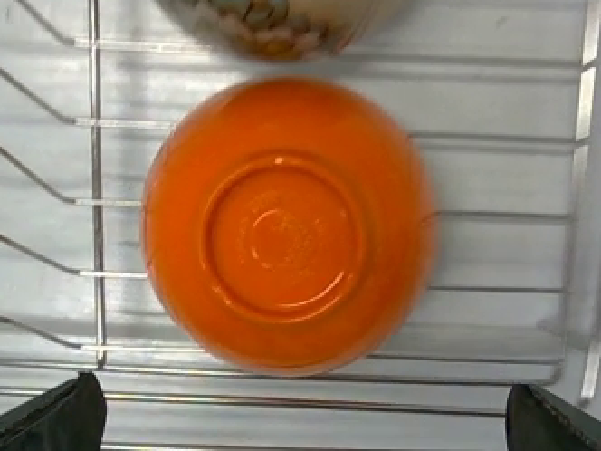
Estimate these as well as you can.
Along the viewing direction, how far away is the spot at pixel (562, 223)? I need it in metres.

0.308 meters

What's the camera depth reading for the spot at pixel (122, 305)? I need it in metres.

0.321 meters

At what distance from the camera does the spot at pixel (13, 444) appear? I need it in metres.

0.107 meters

The spot at pixel (69, 236) is less than 0.67 meters from camera, true?

yes

how far apart the spot at pixel (562, 223) and the spot at pixel (69, 236)
I need it in metres.

0.217 meters

Tell me: the spot at pixel (553, 20) or the spot at pixel (366, 153), which is nearer the camera?

the spot at pixel (366, 153)

camera to the spot at pixel (388, 301) distance pls
I need it in metres.

0.246 meters

